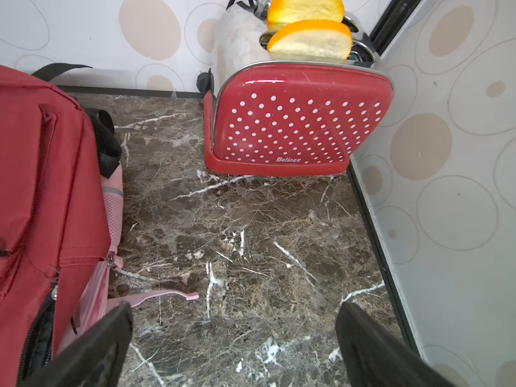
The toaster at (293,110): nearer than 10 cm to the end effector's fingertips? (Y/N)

N

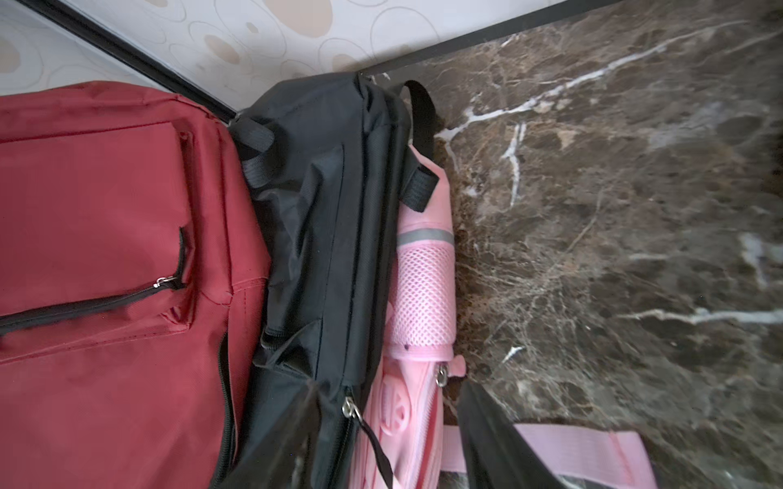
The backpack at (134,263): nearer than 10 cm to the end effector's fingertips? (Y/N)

N

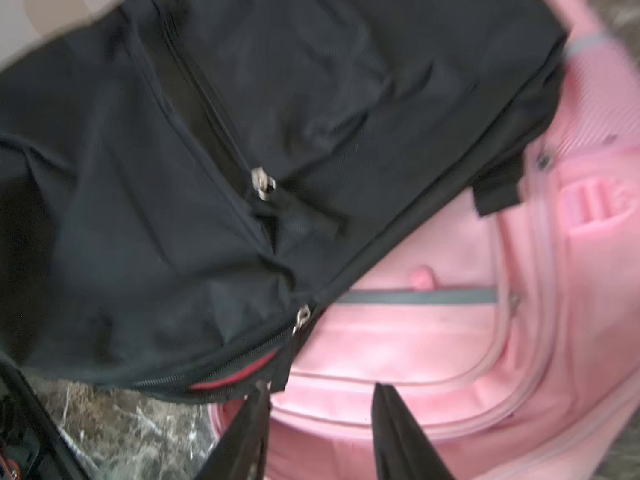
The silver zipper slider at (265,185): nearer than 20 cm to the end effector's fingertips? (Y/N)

Y

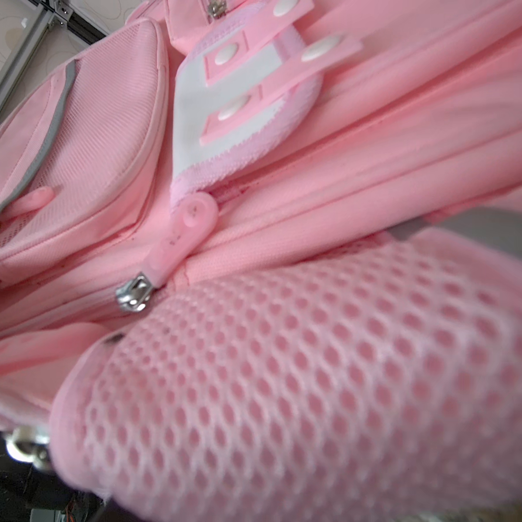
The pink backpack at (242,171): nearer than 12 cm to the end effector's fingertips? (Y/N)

Y

